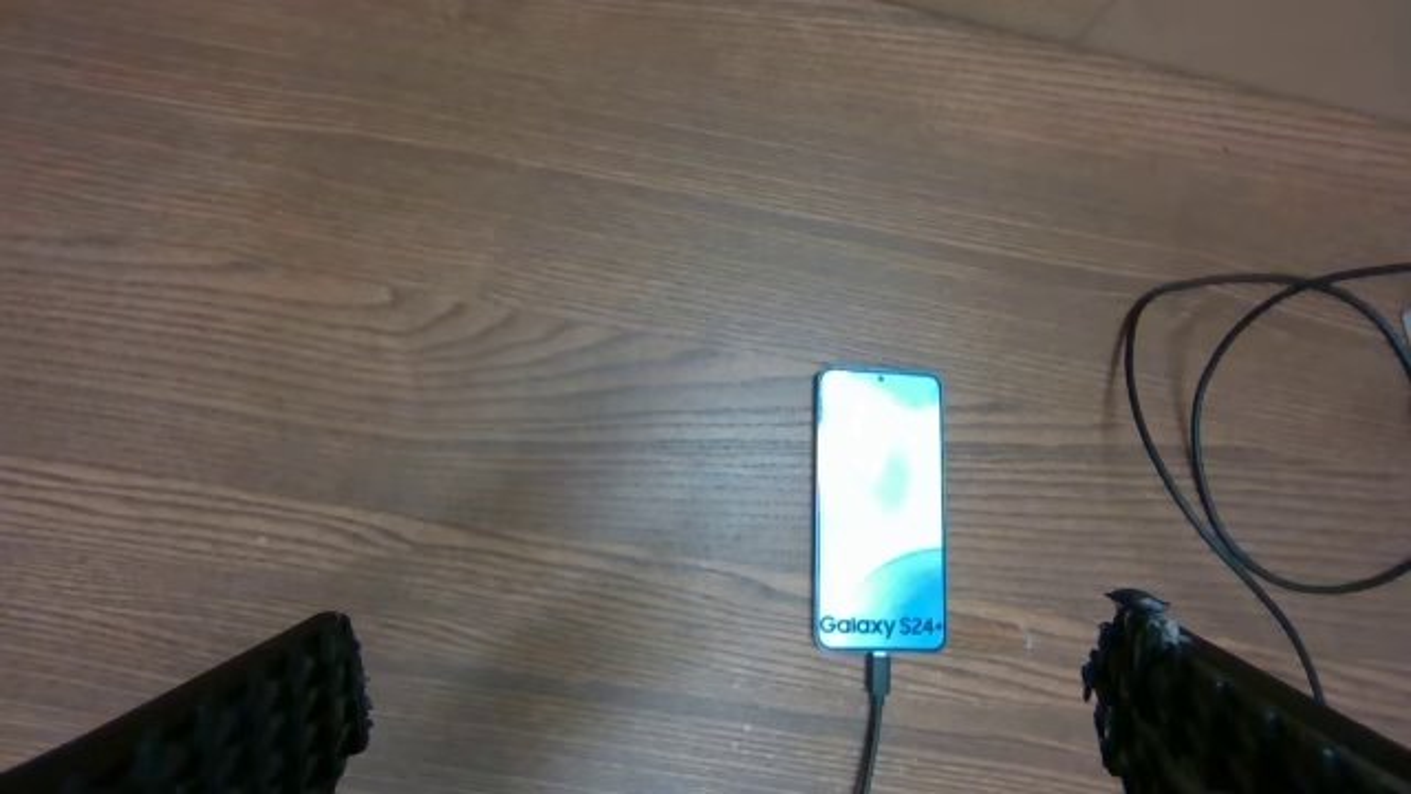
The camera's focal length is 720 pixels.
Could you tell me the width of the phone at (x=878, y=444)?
7.4 cm

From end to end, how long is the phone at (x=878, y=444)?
15.5 cm

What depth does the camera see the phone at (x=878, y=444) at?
41.0 cm

